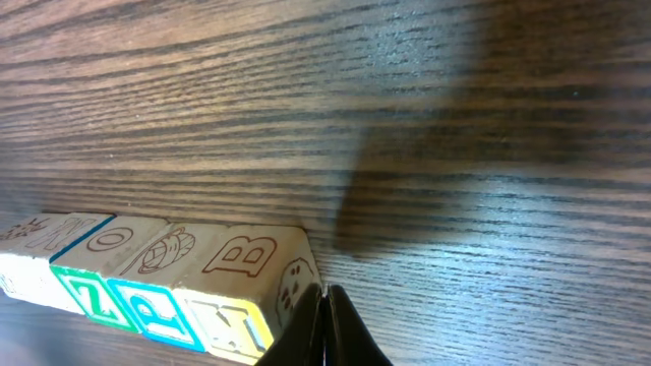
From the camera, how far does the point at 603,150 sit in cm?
6.4

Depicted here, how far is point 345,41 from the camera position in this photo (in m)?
0.070

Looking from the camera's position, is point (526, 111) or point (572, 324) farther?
point (572, 324)

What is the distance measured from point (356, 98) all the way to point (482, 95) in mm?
26

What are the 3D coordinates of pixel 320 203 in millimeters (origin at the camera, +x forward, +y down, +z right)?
(96, 6, 0)

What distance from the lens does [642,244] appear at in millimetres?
70

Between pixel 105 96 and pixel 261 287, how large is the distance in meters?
0.080

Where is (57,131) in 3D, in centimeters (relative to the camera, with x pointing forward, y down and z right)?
(12.5, -1.9, -10.1)

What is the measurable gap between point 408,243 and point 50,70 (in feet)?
0.419

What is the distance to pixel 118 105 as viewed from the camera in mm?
105

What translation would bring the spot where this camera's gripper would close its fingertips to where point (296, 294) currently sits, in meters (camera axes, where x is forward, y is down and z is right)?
(0.002, -0.002, -0.007)

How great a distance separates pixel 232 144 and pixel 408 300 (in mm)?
72

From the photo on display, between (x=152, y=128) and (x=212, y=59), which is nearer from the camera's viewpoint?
(x=212, y=59)

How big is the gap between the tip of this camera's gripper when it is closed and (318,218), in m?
0.024

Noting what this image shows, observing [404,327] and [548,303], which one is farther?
[404,327]

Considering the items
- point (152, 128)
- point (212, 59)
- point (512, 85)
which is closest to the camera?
point (512, 85)

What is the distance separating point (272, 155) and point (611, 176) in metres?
0.078

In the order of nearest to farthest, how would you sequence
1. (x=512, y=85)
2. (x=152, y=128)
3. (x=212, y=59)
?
(x=512, y=85) < (x=212, y=59) < (x=152, y=128)

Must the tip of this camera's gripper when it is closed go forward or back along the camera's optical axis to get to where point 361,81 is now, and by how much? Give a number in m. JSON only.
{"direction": "back", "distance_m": 0.021}

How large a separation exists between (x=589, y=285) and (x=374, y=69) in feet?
0.239

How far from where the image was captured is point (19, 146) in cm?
14.0

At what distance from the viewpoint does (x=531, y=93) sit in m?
0.063

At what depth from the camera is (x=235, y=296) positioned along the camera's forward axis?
0.083 metres

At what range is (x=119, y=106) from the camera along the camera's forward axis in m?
0.105

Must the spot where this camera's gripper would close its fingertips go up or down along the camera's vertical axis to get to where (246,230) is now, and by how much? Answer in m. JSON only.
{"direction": "up", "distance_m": 0.019}

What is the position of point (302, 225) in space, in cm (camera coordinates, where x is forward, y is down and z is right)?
(10.3, 1.4, -0.6)

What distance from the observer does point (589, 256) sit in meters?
0.075
